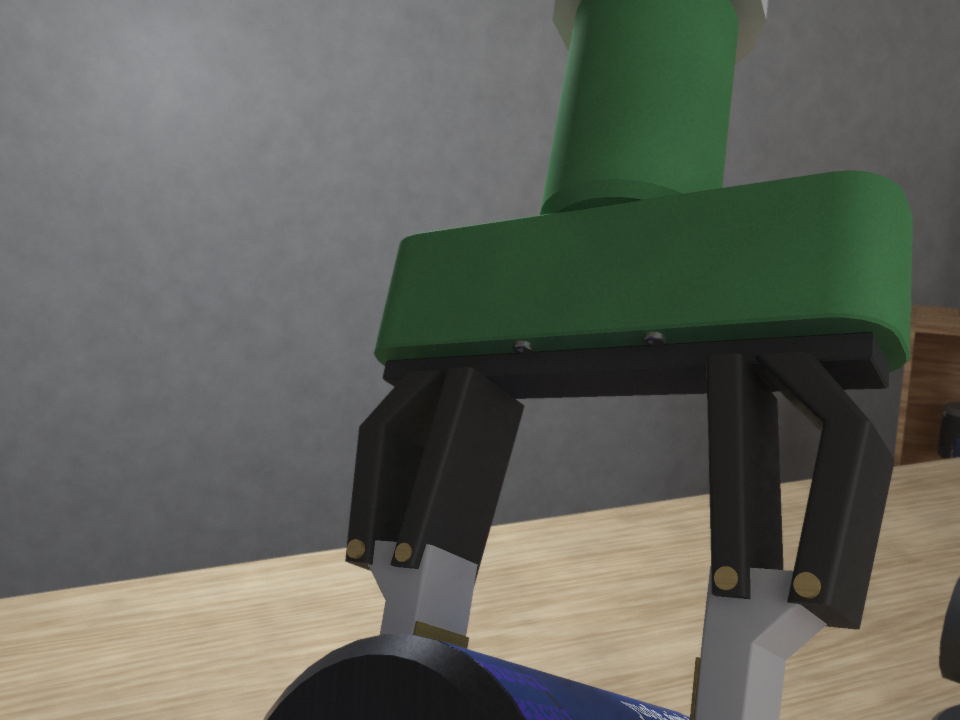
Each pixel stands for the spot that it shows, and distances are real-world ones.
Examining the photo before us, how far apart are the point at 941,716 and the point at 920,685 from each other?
0.328 feet

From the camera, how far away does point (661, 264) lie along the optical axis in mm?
216

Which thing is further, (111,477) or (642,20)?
(111,477)

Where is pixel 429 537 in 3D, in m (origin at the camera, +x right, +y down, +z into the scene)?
(-0.012, 0.042, 0.227)

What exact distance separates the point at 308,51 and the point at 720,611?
2449 millimetres

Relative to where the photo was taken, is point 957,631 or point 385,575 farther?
point 957,631

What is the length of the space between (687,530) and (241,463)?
186.9cm

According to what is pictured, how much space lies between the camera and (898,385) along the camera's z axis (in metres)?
3.36

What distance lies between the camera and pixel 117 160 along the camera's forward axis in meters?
2.34

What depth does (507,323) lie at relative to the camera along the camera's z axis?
232mm

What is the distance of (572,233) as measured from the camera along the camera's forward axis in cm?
23.3

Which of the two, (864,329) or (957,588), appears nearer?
(864,329)

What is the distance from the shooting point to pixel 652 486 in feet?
10.18

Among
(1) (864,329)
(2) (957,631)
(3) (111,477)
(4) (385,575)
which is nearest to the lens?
(1) (864,329)

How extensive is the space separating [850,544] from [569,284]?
0.09 meters

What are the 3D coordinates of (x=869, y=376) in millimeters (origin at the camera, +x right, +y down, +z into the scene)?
(81, 3, 199)

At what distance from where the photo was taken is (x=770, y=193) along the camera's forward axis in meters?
0.21

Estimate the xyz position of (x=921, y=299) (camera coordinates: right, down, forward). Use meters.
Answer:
(1.527, -0.209, 3.302)

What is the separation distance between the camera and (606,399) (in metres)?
2.97

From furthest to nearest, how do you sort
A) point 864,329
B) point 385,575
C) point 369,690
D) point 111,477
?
point 111,477, point 385,575, point 864,329, point 369,690

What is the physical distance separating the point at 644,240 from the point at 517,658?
0.58 m

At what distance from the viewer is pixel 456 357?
0.25 metres

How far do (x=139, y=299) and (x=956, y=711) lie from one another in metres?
2.20
